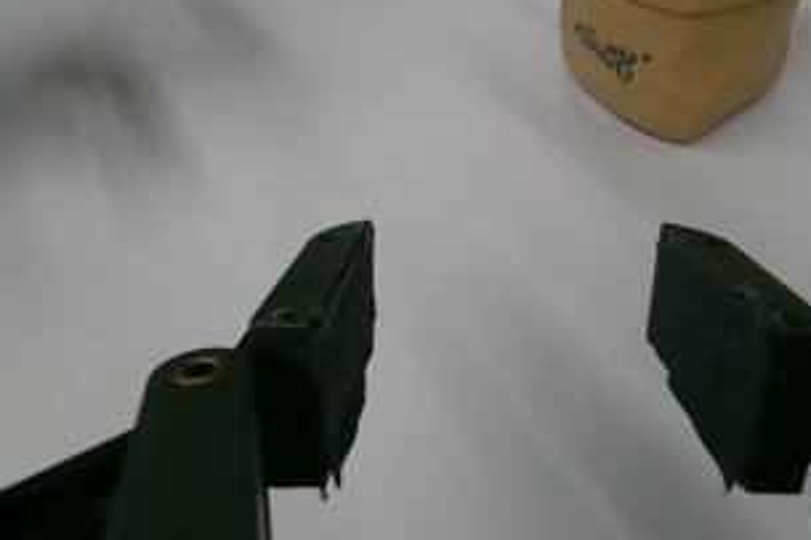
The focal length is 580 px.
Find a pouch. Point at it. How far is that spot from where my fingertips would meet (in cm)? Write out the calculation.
Where the fingertips would meet: at (501, 265), depth ≈ 11.2 cm
Pouch: at (690, 14), depth ≈ 17.1 cm
Forward = object depth − fingertip depth = 17.1 − 11.2 = 5.9 cm
Right of the fingertips ≈ 6.1 cm
Down from the fingertips ≈ -7.0 cm
Total distance = √(forward² + right² + down²) = √(5.9² + 6.1² + (-7.0)²) = 11.0 cm
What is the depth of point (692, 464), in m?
0.152
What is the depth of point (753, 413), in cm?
7.2
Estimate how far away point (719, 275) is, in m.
0.082
